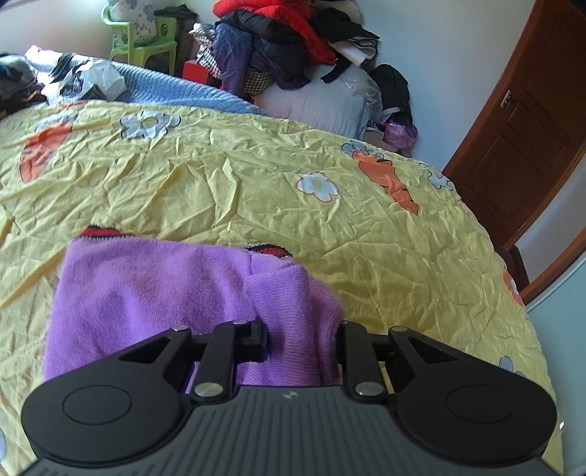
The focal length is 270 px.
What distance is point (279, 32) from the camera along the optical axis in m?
0.939

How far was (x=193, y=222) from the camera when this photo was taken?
0.272 m

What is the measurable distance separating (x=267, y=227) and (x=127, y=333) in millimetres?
188

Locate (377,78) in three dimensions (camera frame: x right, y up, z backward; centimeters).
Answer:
(53.3, 100.0, -137.5)

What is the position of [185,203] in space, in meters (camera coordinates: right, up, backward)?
(-0.114, 0.044, -0.286)

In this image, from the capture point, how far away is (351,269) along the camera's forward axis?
11.54 inches

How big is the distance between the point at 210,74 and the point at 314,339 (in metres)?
1.433

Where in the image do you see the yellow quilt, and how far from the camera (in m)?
(256, 183), 0.343 m

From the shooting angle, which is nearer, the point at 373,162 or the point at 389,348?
the point at 389,348

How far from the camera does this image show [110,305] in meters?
0.148

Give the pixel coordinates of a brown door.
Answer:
(520,139)

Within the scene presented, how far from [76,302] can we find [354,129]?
141.0cm

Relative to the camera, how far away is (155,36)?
1347 mm

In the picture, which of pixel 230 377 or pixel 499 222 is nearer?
pixel 230 377

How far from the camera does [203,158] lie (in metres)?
0.345

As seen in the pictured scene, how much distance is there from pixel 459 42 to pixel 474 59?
0.143 metres

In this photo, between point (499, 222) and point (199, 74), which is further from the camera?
point (499, 222)

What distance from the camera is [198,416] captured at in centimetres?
5.0

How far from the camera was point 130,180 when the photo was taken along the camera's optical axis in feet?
0.927
